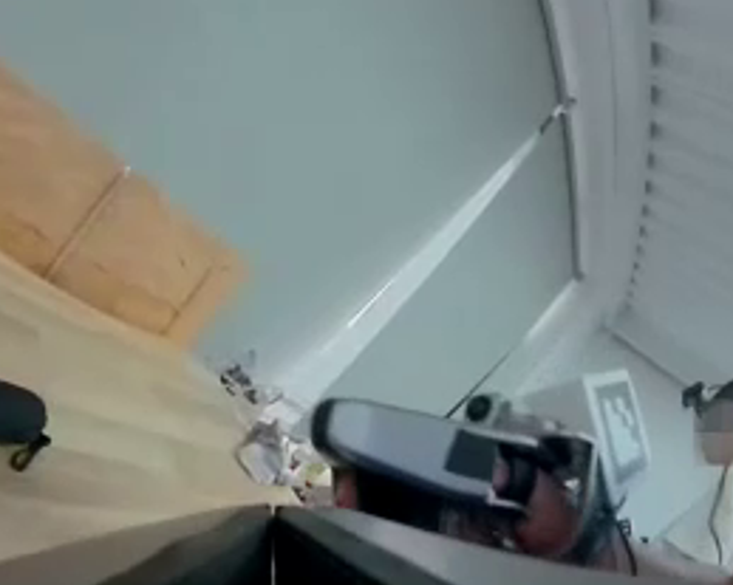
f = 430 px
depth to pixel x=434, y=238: 182.3 cm
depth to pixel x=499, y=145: 180.7 cm
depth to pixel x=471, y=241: 204.2 cm
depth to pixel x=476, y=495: 17.4 cm
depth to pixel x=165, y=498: 44.7 cm
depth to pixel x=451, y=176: 169.2 cm
